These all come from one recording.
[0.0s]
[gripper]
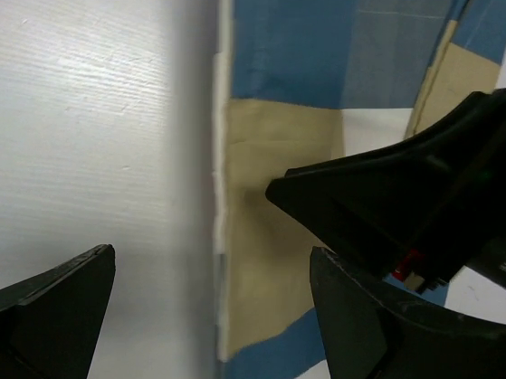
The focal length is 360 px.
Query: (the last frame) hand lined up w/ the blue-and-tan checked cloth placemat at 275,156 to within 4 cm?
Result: No.
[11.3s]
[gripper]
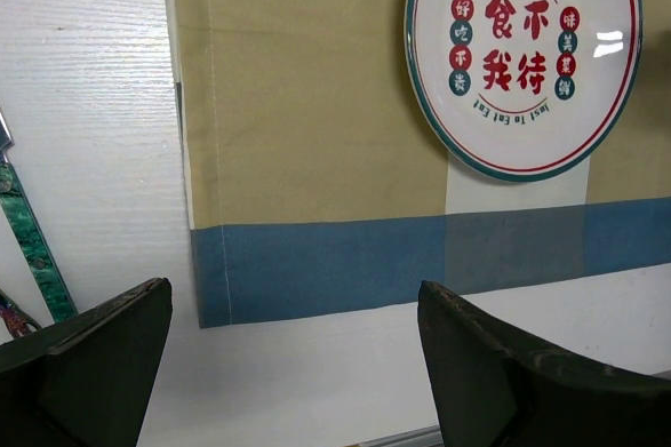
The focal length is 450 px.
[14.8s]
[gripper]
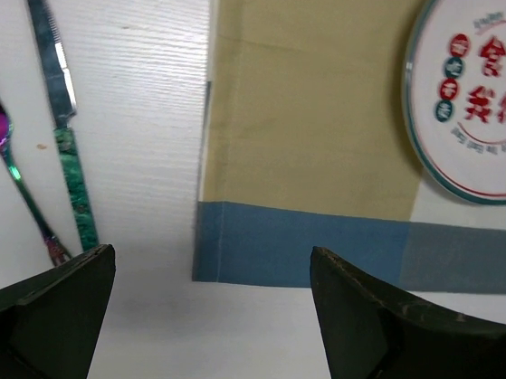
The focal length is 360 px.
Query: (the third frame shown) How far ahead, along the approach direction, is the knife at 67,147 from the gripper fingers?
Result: 11.3 cm.
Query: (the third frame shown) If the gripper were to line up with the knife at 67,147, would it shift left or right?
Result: Left.
